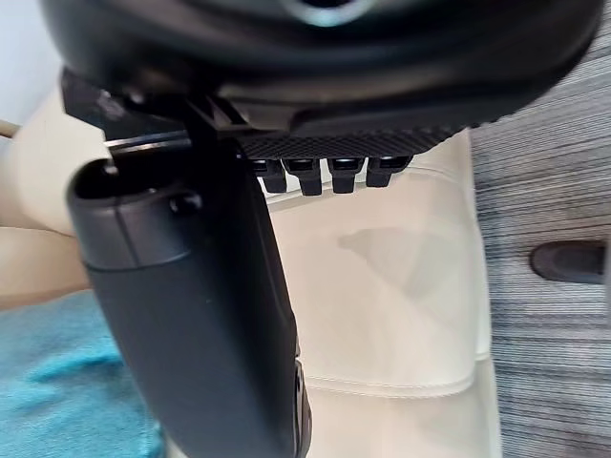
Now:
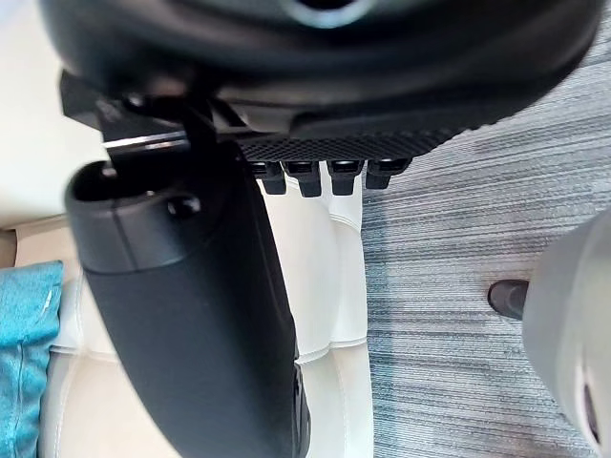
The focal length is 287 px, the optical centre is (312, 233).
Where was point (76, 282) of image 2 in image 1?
hidden
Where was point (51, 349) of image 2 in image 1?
hidden
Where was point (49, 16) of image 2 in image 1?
on the gripper
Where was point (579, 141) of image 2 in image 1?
out of view
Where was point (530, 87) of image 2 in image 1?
on the gripper
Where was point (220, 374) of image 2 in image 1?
on the gripper
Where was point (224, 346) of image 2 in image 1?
on the gripper
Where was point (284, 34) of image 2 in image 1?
on the gripper
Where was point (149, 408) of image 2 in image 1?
on the gripper
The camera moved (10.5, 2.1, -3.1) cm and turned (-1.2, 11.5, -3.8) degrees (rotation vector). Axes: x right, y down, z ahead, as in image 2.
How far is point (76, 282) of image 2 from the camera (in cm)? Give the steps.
Same point in image 1: hidden, so can't triangulate
Depth: about 40.3 cm
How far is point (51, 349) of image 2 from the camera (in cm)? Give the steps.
Same point in image 1: hidden, so can't triangulate
Depth: about 39.9 cm
